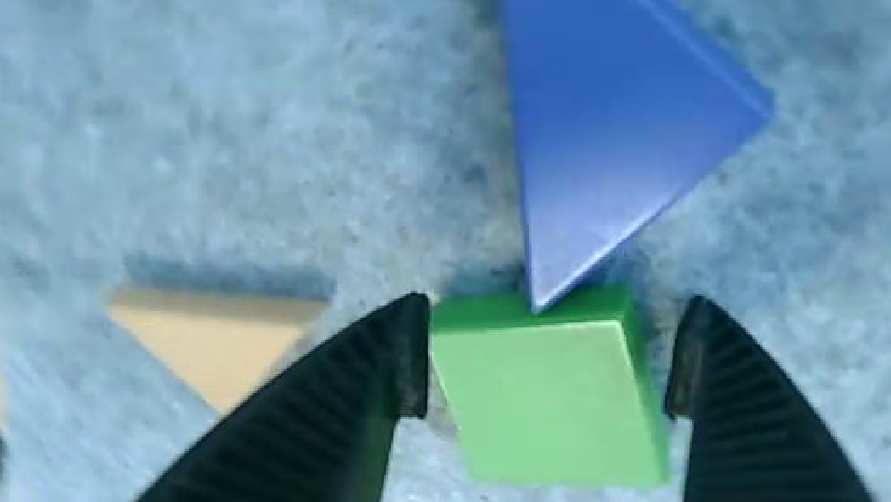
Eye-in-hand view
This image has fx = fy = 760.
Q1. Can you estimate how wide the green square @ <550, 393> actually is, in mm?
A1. 35

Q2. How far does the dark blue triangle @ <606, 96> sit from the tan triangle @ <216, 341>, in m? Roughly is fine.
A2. 0.09

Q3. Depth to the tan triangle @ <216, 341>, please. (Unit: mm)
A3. 144

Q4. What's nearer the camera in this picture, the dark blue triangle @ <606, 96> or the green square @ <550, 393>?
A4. dark blue triangle

